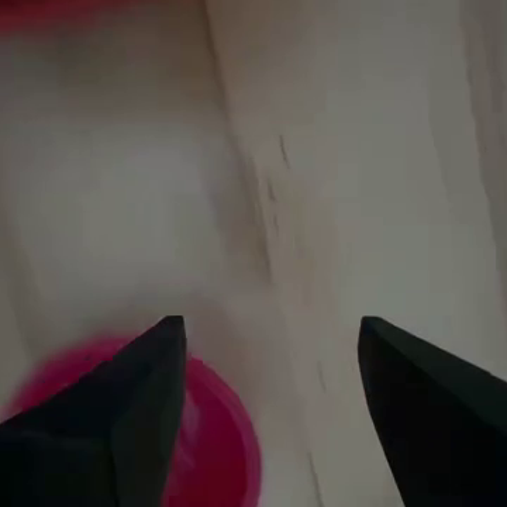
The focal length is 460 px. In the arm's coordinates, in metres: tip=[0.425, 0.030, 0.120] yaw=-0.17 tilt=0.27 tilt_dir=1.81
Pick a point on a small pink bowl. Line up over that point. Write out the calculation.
Small pink bowl: pixel (203, 421)
Spot straight below the gripper: (275, 265)
Error right in the picture: about -0.037 m
Error up in the picture: about -0.085 m
Picture right, in the arm's axes = (cos(yaw), sin(yaw)) = (cos(-0.17), sin(-0.17)) = (0.986, -0.169)
Picture up, in the arm's axes = (-sin(yaw), cos(yaw)) = (0.169, 0.986)
Move = error right * picture right + error up * picture up = -0.037 * (0.986, -0.169) + (-0.085) * (0.169, 0.986) = (-0.051, -0.078) m
New position = tip + move = (0.425, 0.030) + (-0.051, -0.078) = (0.374, -0.048) m
Distance to move = sqrt((-0.051)^2 + (-0.078)^2) = 0.093 m
Already lined up (within 0.02 m)? 0.093 >= 0.02, so no
